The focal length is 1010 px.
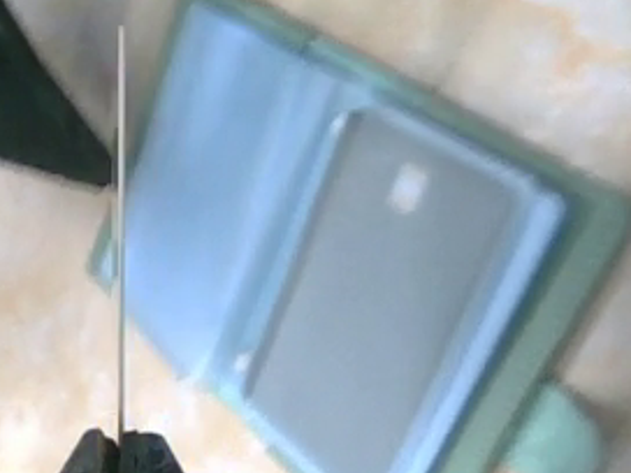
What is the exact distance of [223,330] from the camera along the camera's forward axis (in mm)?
285

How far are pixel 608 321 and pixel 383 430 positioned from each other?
0.06 metres

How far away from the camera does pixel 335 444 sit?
25.5 cm

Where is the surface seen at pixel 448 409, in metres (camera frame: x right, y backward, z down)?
(0.029, -0.233, 0.039)

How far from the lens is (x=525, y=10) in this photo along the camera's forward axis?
23.7 centimetres

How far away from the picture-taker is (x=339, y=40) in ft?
0.90

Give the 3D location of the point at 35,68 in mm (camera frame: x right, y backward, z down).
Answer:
(-88, -310, -53)

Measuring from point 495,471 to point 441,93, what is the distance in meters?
0.09

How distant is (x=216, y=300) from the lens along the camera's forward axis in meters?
0.29

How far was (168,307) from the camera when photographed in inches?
11.92

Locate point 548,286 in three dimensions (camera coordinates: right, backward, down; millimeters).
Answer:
(48, -221, 11)

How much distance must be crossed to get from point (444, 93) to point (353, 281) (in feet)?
0.16

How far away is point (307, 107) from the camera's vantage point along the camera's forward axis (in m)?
0.27

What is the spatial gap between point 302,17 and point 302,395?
103 millimetres

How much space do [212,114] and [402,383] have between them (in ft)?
0.33

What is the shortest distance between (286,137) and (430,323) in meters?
0.07

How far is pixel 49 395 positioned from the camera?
0.36 metres

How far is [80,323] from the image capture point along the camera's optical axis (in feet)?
1.14
